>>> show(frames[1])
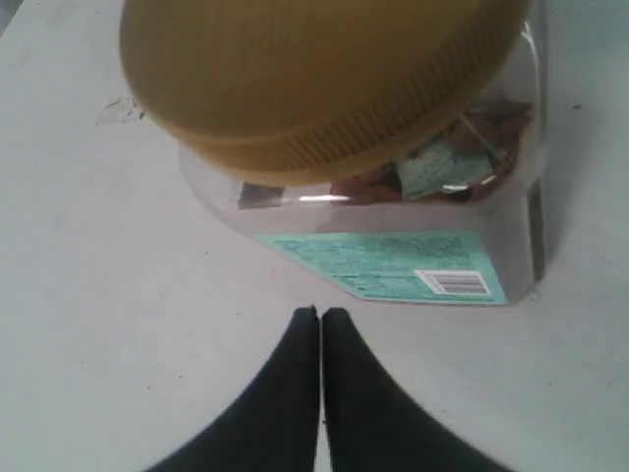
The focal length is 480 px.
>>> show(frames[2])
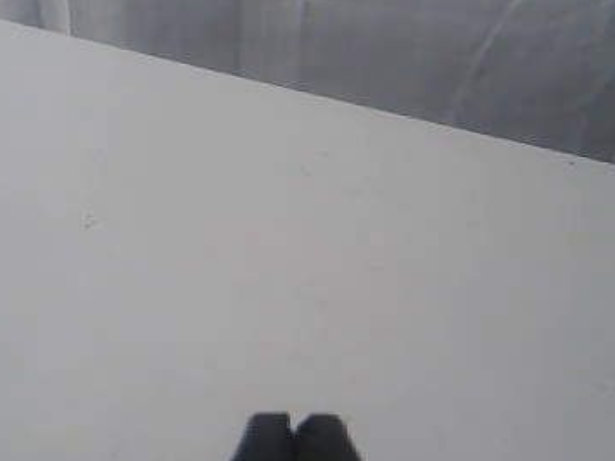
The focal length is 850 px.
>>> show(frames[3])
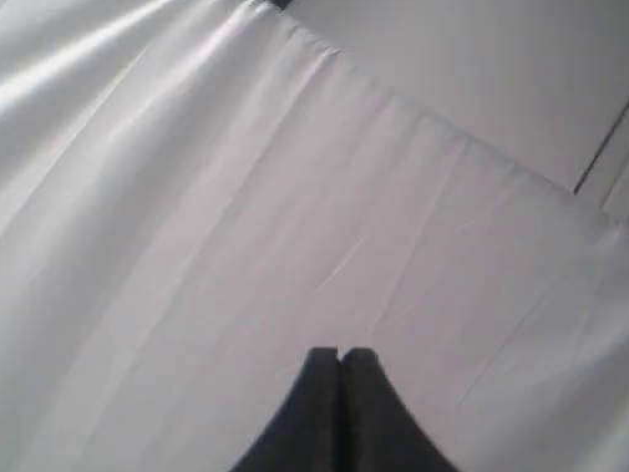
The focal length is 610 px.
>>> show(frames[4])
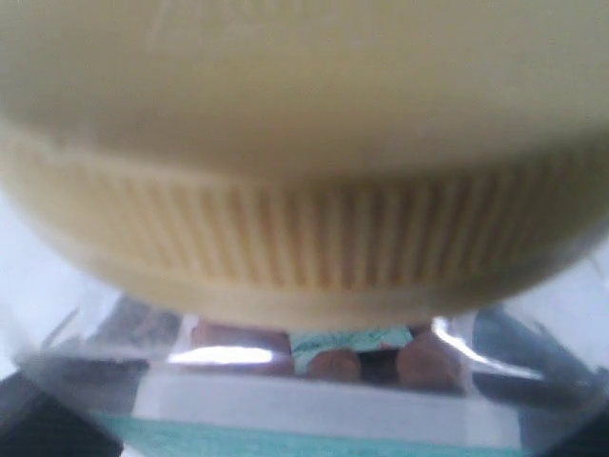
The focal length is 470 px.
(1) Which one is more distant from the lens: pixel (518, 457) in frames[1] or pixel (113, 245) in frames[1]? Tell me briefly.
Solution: Farther: pixel (113, 245) in frames[1]
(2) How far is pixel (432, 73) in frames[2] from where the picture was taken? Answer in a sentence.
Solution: The camera is 818 mm from pixel (432, 73) in frames[2].
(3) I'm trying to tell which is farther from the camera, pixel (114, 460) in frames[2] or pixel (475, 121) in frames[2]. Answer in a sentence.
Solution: Pixel (475, 121) in frames[2] is the more distant one.
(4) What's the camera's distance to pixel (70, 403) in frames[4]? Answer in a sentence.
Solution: The depth is 87 mm.
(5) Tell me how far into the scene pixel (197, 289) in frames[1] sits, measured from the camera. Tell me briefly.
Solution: Somewhere near 288 mm.
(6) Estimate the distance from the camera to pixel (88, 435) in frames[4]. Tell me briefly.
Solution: Maybe 92 mm.
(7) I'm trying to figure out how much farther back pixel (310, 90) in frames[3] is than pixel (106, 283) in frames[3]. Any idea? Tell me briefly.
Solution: 120 mm, approximately.
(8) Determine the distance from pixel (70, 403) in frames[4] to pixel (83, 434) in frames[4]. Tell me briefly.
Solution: Just about 8 mm.
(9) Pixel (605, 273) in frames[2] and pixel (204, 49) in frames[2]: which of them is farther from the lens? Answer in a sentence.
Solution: Pixel (204, 49) in frames[2] is more distant.
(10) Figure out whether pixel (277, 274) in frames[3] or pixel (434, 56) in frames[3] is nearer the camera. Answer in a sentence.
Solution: Pixel (277, 274) in frames[3] is nearer.
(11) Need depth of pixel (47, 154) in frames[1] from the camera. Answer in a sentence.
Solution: I'd say 394 mm.
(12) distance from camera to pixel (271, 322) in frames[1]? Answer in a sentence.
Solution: Pixel (271, 322) in frames[1] sits about 260 mm away.
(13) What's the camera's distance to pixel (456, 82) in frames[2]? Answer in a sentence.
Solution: The camera is 815 mm from pixel (456, 82) in frames[2].
